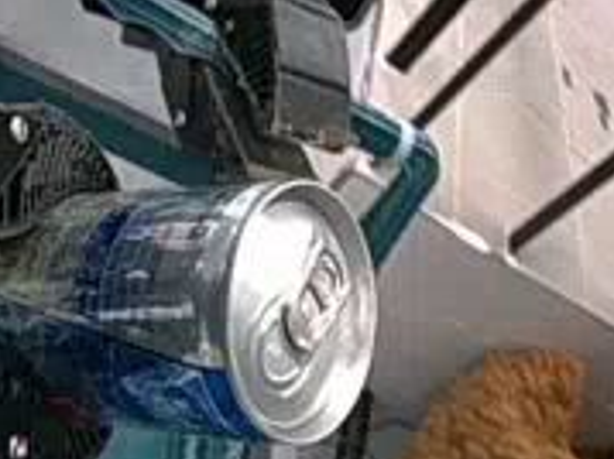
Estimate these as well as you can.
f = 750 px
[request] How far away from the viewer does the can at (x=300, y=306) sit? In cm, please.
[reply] 13.9
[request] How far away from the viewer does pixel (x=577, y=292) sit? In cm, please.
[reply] 127.8
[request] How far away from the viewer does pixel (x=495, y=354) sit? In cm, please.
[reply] 135.3
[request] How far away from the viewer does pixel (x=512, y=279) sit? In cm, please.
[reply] 123.0
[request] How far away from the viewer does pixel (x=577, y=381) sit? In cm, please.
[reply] 132.0
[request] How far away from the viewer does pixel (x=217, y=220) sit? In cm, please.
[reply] 13.2
